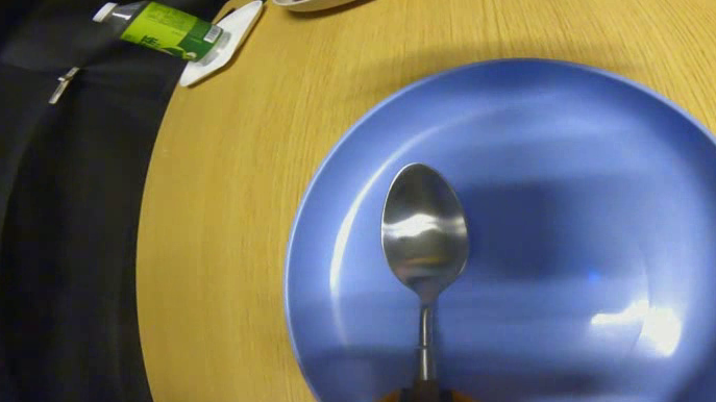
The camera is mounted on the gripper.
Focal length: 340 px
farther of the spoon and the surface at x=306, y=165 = surface at x=306, y=165
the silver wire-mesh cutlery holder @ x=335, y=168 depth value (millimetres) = no silver wire-mesh cutlery holder in this image
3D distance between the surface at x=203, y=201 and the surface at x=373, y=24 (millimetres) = 205
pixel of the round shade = round shade not found
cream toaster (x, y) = no cream toaster in view
